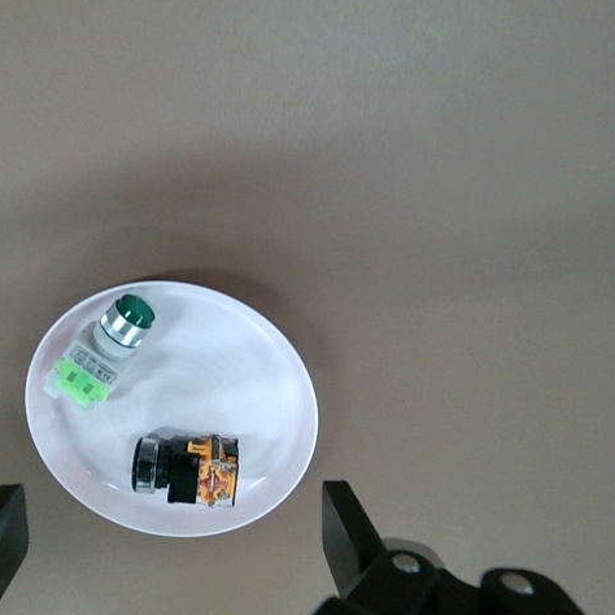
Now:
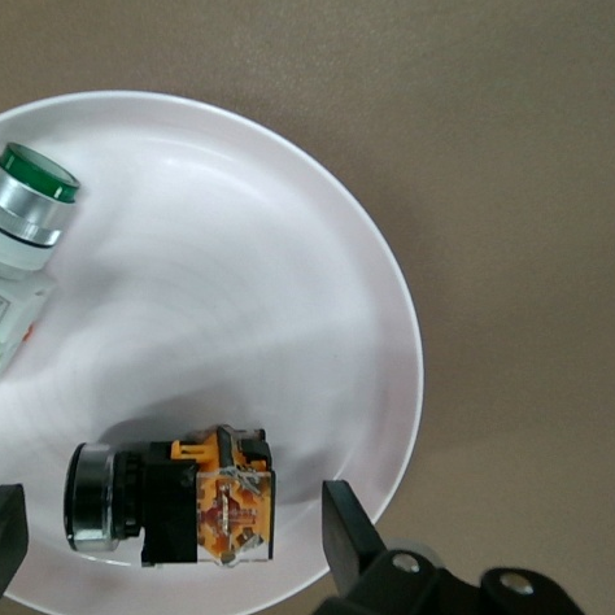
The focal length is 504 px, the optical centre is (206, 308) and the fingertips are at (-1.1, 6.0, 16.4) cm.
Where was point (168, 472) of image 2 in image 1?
[185, 458]
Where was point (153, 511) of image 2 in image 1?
[176, 477]
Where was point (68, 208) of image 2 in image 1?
[147, 330]
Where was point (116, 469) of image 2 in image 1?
[159, 453]
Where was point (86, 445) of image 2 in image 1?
[143, 438]
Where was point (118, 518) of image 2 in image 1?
[158, 478]
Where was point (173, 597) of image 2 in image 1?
[180, 520]
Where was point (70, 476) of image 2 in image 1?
[136, 455]
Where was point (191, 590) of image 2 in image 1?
[190, 518]
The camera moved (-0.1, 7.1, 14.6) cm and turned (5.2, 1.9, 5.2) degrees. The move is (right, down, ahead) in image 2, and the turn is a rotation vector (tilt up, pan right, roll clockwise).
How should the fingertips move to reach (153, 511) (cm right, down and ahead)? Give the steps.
Same point in image 1: (176, 477)
Lens distortion: small
Corrected for the turn = (176, 477) rotated by (-5.2, -1.9, -5.2) degrees = (176, 533)
Disparity in x = 176 − 153 = 23 px
Pixels from centre = 176 − 206 = -30 px
Depth = (focal length × move right − pixels from centre × move ahead) ÷ disparity = (504 × (-0.1) − (-30) × 14.6) ÷ 23 = (-50.4 − (-438)) ÷ 23 = 387.6 ÷ 23 = 16.9 cm
Right of the camera = (x − centre x) × depth ÷ focal length = (153 − 206) × 16.9 ÷ 504 = -1.8 cm
Down from the camera = (y − centre y) × depth ÷ focal length = (511 − 308) × 16.9 ÷ 504 = 6.8 cm
Offset = (right, down, depth) − fingertips = (-1.8, 6.8, 16.9) − (-1.1, 6.0, 16.4) = (-0.7, 0.8, 0.5) cm
Between the fingers? yes
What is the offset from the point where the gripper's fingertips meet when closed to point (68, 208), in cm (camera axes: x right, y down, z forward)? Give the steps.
Same point in image 1: (147, 330)
Lens distortion: small
Corrected for the turn = (147, 330) rotated by (-5.2, -1.9, -5.2) degrees = (134, 382)
Disparity in y = 382 − 208 = 174 px
Pixels from centre = 382 − 308 = 74 px
Depth = (focal length × move down − pixels from centre × move ahead) ÷ disparity = (504 × 7.1 − 74 × 14.6) ÷ 174 = (3578.4 − 1080.4) ÷ 174 = 2498 ÷ 174 = 14.4 cm
Right of the camera = (x − centre x) × depth ÷ focal length = (68 − 206) × 14.4 ÷ 504 = -3.9 cm
Down from the camera = (y − centre y) × depth ÷ focal length = (208 − 308) × 14.4 ÷ 504 = -2.9 cm
Offset = (right, down, depth) − fingertips = (-3.9, -2.9, 14.4) − (-1.1, 6.0, 16.4) = (-2.8, -8.9, -2.0) cm
Between the fingers? no
